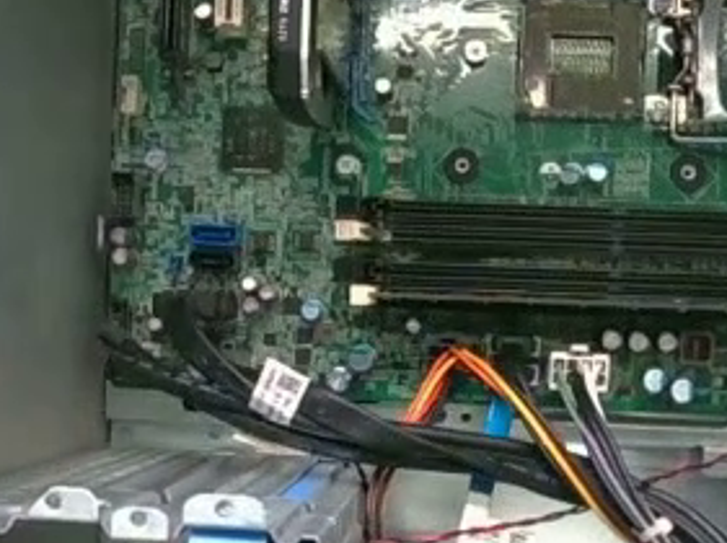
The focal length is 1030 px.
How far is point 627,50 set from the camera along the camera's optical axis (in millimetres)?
343

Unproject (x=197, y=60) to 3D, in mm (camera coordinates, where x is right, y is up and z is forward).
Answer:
(-56, 72, 360)

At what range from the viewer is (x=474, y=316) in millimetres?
339

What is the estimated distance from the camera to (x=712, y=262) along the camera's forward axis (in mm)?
330

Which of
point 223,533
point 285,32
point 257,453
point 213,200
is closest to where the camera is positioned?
point 223,533

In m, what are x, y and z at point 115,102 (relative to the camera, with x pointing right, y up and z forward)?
(-0.085, 0.058, 0.362)

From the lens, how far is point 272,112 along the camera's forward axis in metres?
0.355

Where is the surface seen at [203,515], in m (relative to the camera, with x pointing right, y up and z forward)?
(-0.033, -0.050, 0.209)

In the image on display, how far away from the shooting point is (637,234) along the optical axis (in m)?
0.333

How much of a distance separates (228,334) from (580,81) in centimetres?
14.5

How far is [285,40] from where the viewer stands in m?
0.286

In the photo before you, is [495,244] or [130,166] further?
[130,166]

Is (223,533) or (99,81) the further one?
(99,81)

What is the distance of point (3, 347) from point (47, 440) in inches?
1.85

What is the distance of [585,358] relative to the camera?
0.318 m

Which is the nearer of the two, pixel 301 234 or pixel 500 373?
pixel 500 373

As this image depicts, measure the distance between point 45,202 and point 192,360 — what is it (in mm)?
62

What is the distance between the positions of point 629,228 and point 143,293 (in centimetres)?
16.5

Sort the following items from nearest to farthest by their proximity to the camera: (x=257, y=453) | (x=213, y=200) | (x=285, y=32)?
(x=285, y=32), (x=257, y=453), (x=213, y=200)

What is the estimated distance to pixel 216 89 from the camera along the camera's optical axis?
35.9 centimetres

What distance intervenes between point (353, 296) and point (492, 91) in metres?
0.086

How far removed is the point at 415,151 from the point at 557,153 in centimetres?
4.8

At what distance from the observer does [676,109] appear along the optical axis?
33.8cm
